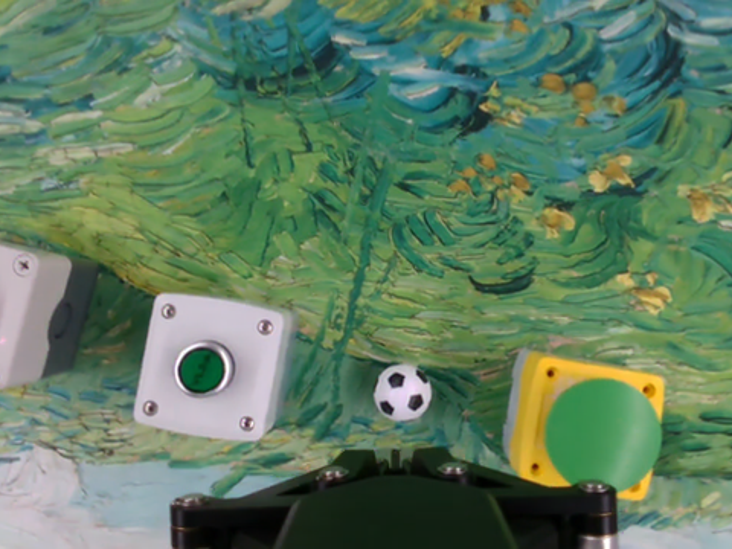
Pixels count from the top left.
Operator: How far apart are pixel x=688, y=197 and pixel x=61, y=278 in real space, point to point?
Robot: 38.7 centimetres
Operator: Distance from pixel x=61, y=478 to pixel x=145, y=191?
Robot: 19.0 centimetres
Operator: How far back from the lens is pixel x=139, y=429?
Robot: 44.7 centimetres
